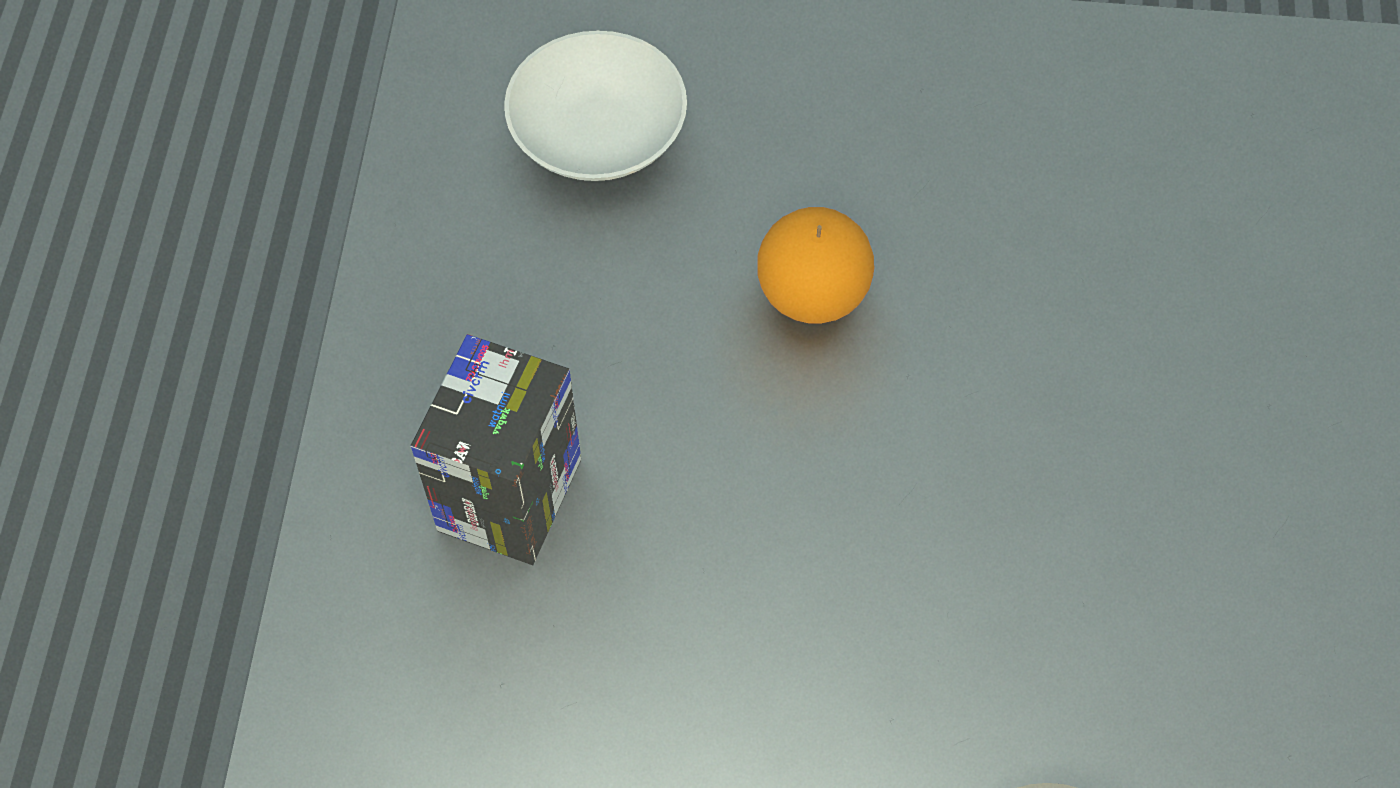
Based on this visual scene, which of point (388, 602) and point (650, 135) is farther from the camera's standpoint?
point (650, 135)

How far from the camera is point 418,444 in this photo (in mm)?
1013

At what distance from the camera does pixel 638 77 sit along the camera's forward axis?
126.4 cm

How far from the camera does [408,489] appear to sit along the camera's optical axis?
44.57 inches

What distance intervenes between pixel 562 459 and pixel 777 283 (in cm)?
17.7

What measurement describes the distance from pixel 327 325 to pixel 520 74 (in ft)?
0.712

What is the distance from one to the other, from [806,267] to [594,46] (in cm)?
24.9

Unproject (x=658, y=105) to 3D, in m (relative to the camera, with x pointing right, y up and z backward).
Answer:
(-0.028, 0.197, -1.255)

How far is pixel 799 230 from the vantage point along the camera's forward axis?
1.141 metres

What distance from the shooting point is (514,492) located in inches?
40.04

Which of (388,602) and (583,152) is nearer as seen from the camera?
(388,602)

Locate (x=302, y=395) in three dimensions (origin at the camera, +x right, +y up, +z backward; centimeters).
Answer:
(-40.9, -0.2, -188.8)

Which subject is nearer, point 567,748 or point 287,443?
point 567,748

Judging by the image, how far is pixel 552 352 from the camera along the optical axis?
1178 millimetres

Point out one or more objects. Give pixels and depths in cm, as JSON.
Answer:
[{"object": "bowl", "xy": [595, 105], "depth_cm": 126.5}]

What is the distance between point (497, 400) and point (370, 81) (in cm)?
114.1

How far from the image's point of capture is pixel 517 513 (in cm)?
104.3

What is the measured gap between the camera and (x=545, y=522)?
1.102 meters
